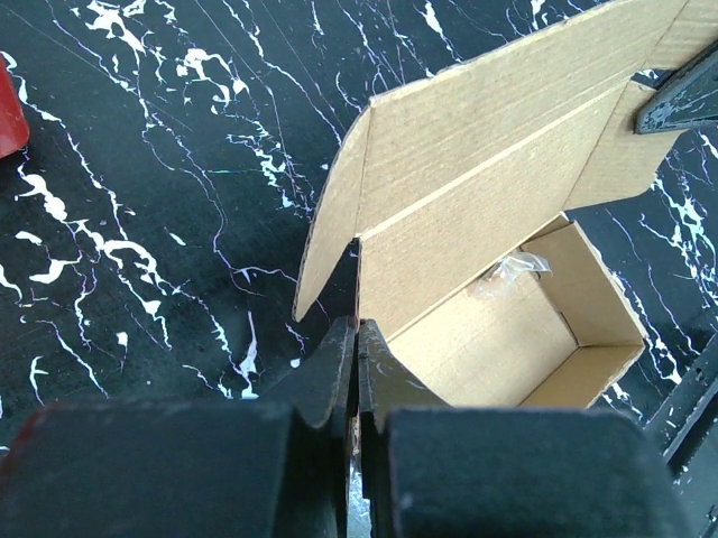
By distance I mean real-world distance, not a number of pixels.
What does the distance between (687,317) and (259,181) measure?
1.221ft

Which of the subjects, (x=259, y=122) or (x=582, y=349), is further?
(x=582, y=349)

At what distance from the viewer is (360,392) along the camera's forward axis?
85 millimetres

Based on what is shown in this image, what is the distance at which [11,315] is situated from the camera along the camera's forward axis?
20.7 centimetres

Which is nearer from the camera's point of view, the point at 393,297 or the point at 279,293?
the point at 393,297

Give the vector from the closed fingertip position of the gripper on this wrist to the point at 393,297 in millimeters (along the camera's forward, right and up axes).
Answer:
(32, 15, 9)

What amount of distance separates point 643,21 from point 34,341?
0.298m

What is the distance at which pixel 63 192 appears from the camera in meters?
0.227

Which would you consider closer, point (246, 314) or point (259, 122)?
point (246, 314)

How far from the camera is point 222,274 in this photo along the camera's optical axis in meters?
0.246

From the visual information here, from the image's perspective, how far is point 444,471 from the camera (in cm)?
3.1

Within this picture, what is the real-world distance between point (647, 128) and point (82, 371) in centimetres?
30.6

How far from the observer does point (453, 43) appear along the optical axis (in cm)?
35.1

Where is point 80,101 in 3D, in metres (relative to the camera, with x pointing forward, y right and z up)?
(0.240, -0.156, 0.096)

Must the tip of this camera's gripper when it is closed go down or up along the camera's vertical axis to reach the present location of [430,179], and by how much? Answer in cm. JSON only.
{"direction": "up", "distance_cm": 4.9}

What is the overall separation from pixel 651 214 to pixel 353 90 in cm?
28.7

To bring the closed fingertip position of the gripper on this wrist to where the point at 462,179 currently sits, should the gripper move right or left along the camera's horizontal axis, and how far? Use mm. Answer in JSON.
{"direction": "right", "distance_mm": 38}

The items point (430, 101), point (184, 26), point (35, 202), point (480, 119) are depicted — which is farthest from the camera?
point (184, 26)

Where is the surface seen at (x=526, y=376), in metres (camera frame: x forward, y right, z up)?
(0.300, 0.114, -0.071)

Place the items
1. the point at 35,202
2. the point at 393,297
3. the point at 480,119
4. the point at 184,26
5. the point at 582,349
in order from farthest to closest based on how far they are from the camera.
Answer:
the point at 582,349 → the point at 184,26 → the point at 35,202 → the point at 393,297 → the point at 480,119

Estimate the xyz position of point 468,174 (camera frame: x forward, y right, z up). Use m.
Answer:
(0.156, 0.038, 0.035)

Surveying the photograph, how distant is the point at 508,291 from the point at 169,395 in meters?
0.228

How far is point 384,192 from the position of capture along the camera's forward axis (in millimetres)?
127

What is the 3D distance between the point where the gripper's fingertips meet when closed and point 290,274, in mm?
119

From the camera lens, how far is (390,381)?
91 mm

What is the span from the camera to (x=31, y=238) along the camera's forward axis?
217 mm

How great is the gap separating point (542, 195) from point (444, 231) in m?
0.083
